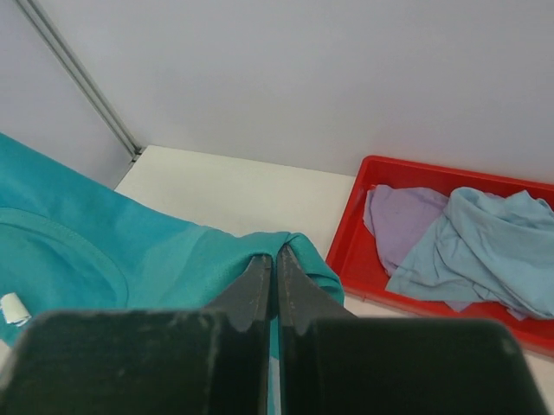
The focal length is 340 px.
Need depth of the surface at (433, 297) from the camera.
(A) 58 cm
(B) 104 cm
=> A
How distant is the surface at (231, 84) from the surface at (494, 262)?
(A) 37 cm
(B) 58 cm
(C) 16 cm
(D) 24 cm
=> B
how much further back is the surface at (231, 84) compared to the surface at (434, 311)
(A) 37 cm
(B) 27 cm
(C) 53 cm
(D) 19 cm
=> D
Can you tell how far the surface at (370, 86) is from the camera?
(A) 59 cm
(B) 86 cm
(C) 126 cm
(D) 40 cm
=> A
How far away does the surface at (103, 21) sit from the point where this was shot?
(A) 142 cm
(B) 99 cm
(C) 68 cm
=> C
